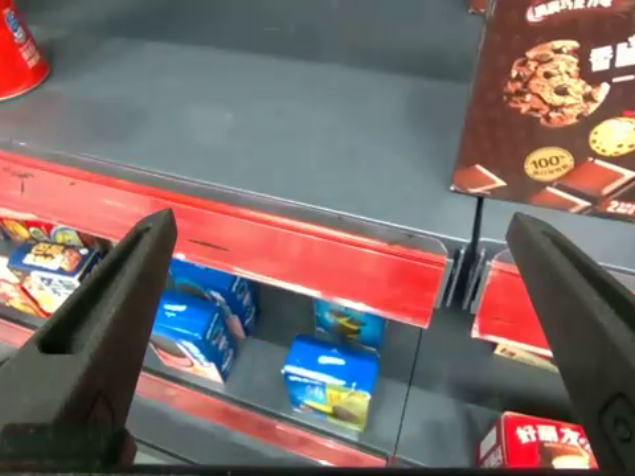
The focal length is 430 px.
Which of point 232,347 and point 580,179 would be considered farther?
point 232,347

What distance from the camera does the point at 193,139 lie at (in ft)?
0.866

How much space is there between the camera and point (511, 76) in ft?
0.539

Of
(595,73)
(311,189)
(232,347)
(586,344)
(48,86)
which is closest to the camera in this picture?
(586,344)

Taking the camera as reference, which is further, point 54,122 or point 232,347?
point 232,347

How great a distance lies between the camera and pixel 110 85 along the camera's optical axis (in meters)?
0.310

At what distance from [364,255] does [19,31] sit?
27.9 centimetres

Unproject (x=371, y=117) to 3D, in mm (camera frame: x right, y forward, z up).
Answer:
(33, 266, 75)

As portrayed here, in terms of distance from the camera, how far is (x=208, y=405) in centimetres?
55.8

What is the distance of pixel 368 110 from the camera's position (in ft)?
0.891

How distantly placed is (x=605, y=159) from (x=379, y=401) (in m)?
0.441

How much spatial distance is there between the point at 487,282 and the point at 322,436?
394mm

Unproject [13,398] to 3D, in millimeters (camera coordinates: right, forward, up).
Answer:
(-46, 65, -24)

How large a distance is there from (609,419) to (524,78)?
0.128 meters

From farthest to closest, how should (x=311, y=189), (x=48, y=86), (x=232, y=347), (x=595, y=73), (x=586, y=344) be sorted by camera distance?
(x=232, y=347)
(x=48, y=86)
(x=311, y=189)
(x=595, y=73)
(x=586, y=344)

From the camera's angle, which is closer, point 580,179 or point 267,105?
point 580,179

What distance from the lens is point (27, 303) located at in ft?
2.057

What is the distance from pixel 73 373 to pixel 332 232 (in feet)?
0.507

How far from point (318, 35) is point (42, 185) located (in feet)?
0.735

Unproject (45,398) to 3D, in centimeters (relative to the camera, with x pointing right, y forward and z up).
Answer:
(-4.1, 6.5, -2.4)

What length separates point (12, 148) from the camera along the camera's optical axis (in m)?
0.268

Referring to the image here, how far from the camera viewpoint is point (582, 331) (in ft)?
0.288

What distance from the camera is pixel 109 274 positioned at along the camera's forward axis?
0.300ft
